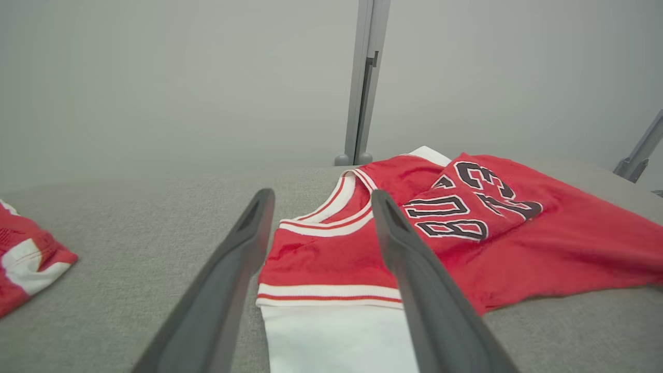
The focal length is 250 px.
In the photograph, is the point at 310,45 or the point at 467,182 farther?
the point at 310,45

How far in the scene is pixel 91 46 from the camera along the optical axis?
1.585 ft

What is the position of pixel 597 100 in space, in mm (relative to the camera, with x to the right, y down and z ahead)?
(812, -245, 716)

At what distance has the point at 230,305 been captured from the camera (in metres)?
0.063

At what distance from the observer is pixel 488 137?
2.443ft

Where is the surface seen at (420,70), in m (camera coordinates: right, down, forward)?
(0.223, -0.272, 0.612)

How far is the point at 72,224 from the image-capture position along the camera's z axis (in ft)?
0.869

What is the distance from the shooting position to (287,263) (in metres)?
0.209

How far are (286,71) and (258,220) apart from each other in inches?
21.79

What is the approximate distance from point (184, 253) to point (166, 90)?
0.474 meters

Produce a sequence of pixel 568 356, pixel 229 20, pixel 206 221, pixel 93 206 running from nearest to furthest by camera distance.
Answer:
pixel 568 356, pixel 206 221, pixel 93 206, pixel 229 20

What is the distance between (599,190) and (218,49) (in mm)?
736

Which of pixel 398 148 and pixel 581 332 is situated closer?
pixel 581 332

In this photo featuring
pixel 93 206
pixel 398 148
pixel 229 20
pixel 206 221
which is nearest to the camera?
pixel 206 221

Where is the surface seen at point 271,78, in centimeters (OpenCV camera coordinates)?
(-13.1, -23.3, 56.9)

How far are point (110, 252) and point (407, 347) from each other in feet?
0.889

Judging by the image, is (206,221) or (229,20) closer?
(206,221)

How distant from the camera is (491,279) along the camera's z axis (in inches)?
7.94

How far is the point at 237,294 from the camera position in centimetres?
6.7

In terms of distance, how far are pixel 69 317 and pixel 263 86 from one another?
514 mm

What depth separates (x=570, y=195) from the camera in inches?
11.18

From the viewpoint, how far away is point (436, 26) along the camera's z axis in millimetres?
562

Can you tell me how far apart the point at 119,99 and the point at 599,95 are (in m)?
1.286
